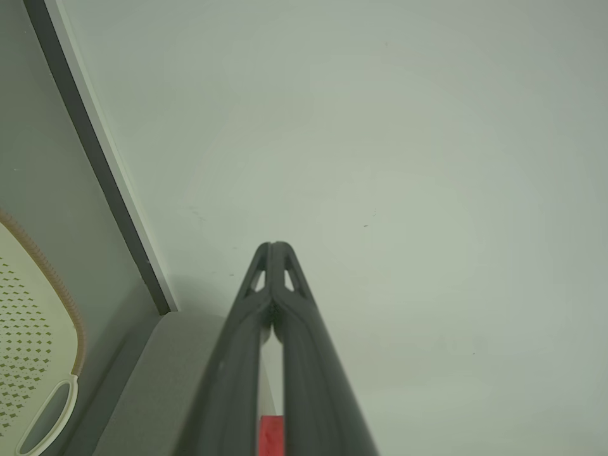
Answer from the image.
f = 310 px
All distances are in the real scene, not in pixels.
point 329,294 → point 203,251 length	0.32 m
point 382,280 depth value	0.71 m
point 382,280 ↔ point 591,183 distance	0.42 m
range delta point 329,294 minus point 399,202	0.10 m
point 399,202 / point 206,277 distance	0.48 m
